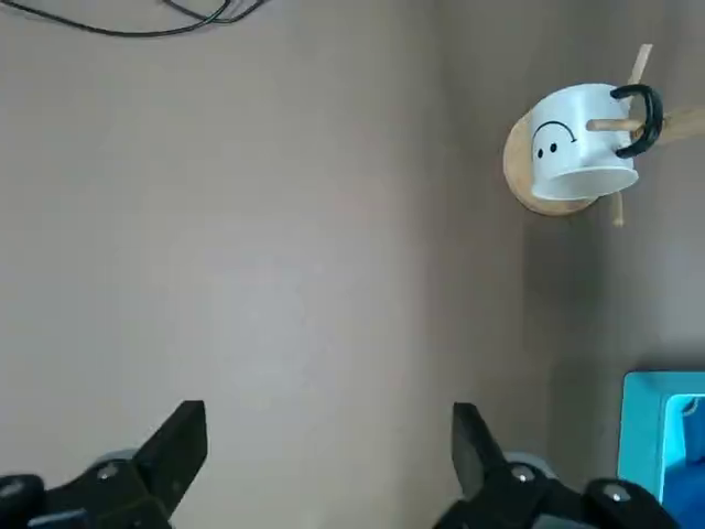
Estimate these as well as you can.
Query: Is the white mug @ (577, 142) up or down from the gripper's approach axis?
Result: It's up.
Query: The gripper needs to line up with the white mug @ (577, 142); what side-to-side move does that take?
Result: Roughly 20.5 centimeters right.
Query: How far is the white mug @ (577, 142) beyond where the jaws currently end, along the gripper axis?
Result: Roughly 24.9 centimeters.
